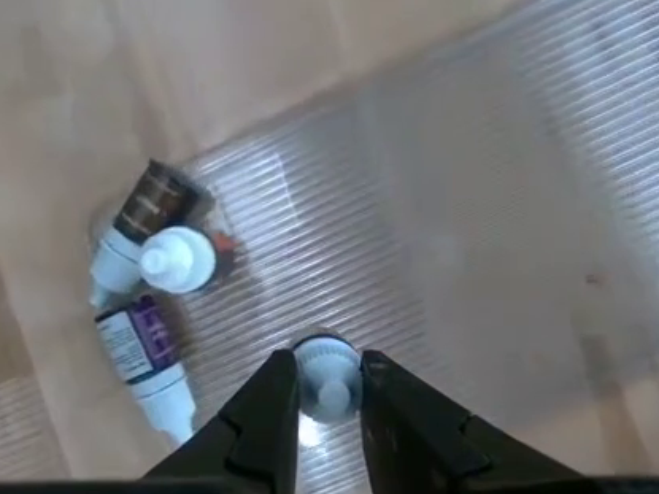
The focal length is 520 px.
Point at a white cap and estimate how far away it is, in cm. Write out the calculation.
Location: (177, 251)
Endpoints: (140, 259), (216, 259)
Apparent span = 216 - 140 = 76 px
Real span ≈ 2.2 cm
Depth = focal length · real span / apparent span = 520 · 2.2 / 76 = 15.1 cm
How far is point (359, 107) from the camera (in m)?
0.165
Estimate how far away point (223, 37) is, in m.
0.167
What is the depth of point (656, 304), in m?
0.160
